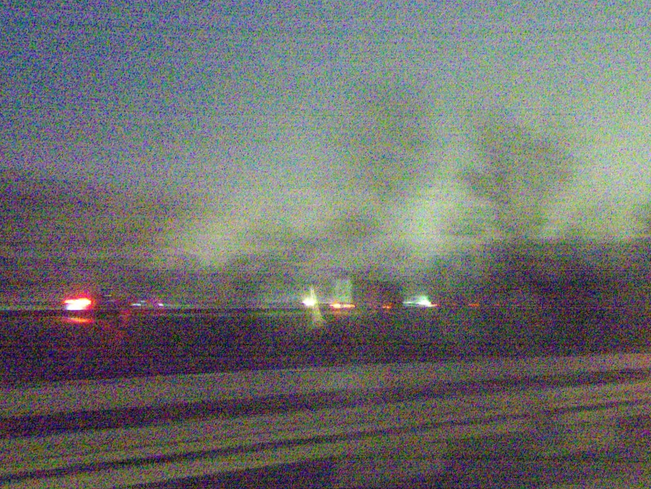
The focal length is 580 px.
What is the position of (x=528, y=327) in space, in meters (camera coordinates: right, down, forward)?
(4.77, 1.84, 13.10)

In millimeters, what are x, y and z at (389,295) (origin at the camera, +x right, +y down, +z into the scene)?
(1113, 849, 9992)

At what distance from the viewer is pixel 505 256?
589 inches

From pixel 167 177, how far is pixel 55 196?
1590 millimetres

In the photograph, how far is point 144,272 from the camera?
8682 millimetres

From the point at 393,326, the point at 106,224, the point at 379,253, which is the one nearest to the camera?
the point at 106,224

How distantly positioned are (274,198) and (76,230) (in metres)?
7.69

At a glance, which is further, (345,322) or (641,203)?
(641,203)

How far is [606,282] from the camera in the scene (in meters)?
13.8

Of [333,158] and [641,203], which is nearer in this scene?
[333,158]

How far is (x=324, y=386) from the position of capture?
396 centimetres

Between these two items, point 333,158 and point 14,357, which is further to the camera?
point 333,158

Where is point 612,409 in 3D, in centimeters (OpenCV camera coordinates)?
(253, 139, 477)

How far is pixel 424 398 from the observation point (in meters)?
8.69

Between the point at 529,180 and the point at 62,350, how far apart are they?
51.1 ft

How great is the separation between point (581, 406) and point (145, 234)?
721cm

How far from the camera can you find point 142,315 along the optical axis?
9.07 m

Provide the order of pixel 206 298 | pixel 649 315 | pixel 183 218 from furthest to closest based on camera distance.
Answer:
pixel 649 315 → pixel 206 298 → pixel 183 218

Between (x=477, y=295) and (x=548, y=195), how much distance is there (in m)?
9.40

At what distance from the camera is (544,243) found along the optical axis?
1342cm

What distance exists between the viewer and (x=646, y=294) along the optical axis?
44.9 ft

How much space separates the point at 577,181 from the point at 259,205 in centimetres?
1103

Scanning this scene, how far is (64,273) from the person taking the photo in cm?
813
